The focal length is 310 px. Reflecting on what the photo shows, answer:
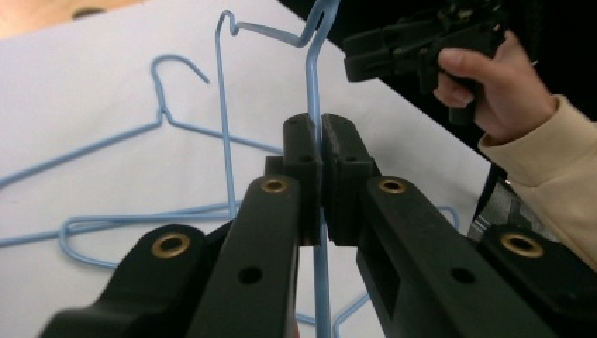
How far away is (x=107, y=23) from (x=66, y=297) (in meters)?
0.30

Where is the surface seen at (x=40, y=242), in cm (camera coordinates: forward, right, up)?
(21.8, -18.6, -5.3)

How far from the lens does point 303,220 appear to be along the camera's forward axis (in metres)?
0.09

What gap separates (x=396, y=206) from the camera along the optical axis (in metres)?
0.07

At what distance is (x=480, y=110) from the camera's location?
0.987ft

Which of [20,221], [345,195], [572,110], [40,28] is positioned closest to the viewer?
[345,195]

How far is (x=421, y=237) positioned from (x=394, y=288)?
0.02 meters

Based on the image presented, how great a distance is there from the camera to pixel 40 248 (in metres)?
0.22

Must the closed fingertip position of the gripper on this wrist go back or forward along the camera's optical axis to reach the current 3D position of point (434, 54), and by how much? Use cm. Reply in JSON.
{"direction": "forward", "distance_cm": 14.0}

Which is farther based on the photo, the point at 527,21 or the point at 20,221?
the point at 527,21

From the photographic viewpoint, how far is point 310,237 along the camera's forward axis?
0.309 feet

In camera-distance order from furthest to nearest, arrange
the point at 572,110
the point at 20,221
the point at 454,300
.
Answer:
the point at 572,110 > the point at 20,221 > the point at 454,300

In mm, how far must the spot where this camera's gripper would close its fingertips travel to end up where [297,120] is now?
17

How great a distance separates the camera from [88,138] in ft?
0.89

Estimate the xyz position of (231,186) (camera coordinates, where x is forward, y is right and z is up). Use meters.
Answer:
(0.293, -0.064, -0.017)

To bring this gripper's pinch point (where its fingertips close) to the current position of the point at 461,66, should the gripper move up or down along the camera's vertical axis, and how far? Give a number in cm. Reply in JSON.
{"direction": "up", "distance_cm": 7.8}

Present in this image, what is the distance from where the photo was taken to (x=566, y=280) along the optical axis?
0.178ft

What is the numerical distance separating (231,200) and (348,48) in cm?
19.6

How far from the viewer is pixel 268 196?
0.08 meters

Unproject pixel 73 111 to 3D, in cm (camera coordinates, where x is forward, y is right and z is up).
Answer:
(28.0, -20.7, 5.3)

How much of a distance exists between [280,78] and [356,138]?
1.059 feet

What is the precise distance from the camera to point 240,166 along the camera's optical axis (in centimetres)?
30.9

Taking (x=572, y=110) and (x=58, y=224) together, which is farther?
(x=572, y=110)

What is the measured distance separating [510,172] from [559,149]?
0.05 meters

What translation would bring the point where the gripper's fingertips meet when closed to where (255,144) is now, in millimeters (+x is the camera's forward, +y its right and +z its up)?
(219, -51, 22)

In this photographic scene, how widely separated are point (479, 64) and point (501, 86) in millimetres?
30

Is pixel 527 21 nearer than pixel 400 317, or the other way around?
pixel 400 317
